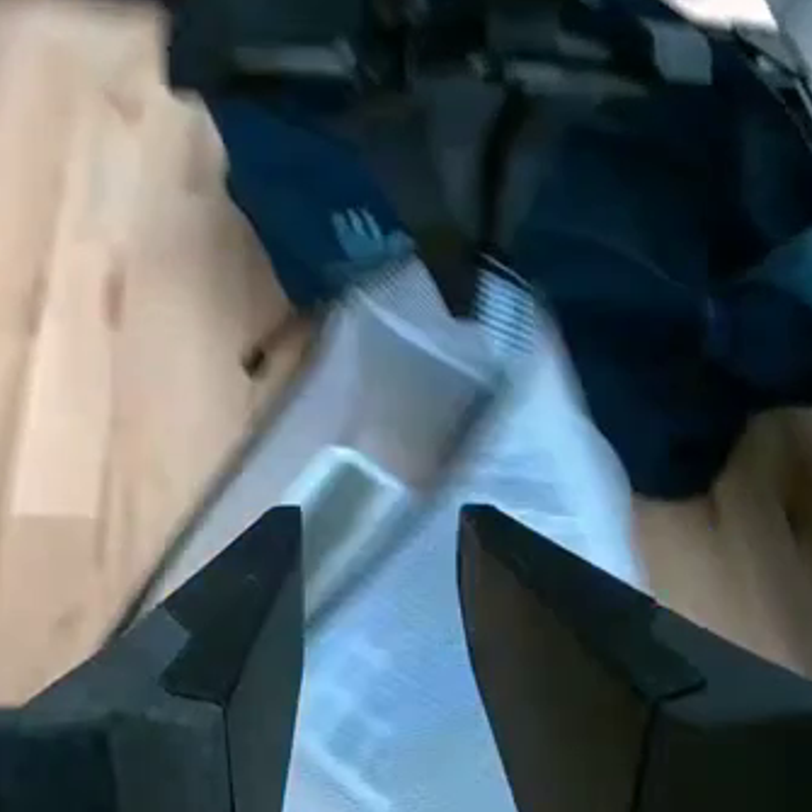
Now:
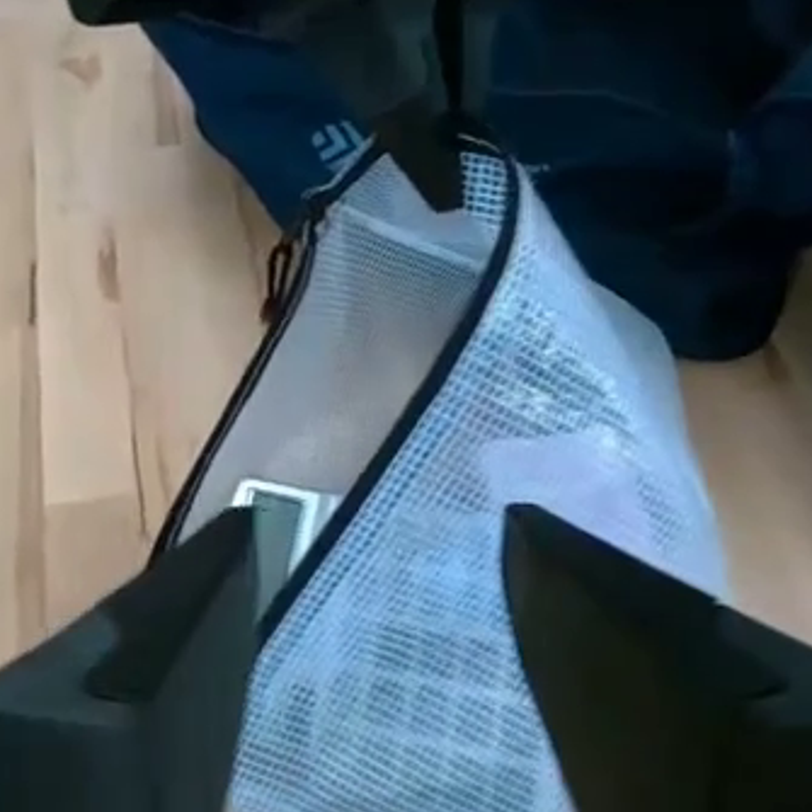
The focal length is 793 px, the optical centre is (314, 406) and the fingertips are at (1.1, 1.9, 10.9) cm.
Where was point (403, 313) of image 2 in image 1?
[398, 400]
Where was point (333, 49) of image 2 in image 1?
[386, 155]
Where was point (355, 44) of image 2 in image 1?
[411, 157]
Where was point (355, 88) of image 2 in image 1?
[405, 196]
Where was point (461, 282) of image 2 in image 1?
[458, 384]
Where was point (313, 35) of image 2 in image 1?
[373, 140]
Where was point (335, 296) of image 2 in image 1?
[344, 375]
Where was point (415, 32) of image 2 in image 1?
[461, 157]
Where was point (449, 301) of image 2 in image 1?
[443, 399]
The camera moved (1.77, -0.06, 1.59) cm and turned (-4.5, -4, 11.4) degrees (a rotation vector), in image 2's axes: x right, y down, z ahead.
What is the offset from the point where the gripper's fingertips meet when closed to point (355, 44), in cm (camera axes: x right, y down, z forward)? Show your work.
In image 1: (411, 157)
Lens distortion: small
Corrected for the turn = (411, 157) rotated by (4.5, 4, -11.4) degrees = (411, 64)
Parallax in x = 411 - 355 = 56 px
Pixels from centre = 411 - 314 = 97 px
Depth = (focal length · move right - pixels from centre · move ahead) / parallax = (793 · 1.77 - 97 · 1.59) / 56 = (1403.61 - 154.23) / 56 = 1249.38 / 56 = 22.3 cm
Right of the camera = (x - centre x) · depth / focal length = (355 - 314) · 22.3 / 793 = 1.2 cm
Down from the camera = (y - centre y) · depth / focal length = (44 - 406) · 22.3 / 793 = -10.2 cm
Offset = (right, down, depth) - fingertips = (1.2, -10.2, 22.3) - (1.1, 1.9, 10.9) = (0.1, -12.1, 11.4) cm
Would closing now pinch that exact spot? no
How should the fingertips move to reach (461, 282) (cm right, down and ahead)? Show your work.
In image 1: (458, 384)
Lens distortion: small
Corrected for the turn = (458, 384) rotated by (4.5, 4, -11.4) degrees = (503, 287)
Parallax in x = 503 - 461 = 42 px
Pixels from centre = 503 - 314 = 189 px
Depth = (focal length · move right - pixels from centre · move ahead) / parallax = (793 · 1.77 - 189 · 1.59) / 42 = (1403.61 - 300.51) / 42 = 1103.1 / 42 = 26.3 cm
Right of the camera = (x - centre x) · depth / focal length = (461 - 314) · 26.3 / 793 = 4.9 cm
Down from the camera = (y - centre y) · depth / focal length = (282 - 406) · 26.3 / 793 = -4.1 cm
Offset = (right, down, depth) - fingertips = (4.9, -4.1, 26.3) - (1.1, 1.9, 10.9) = (3.8, -6.0, 15.4) cm
Would closing now pinch that exact spot? no
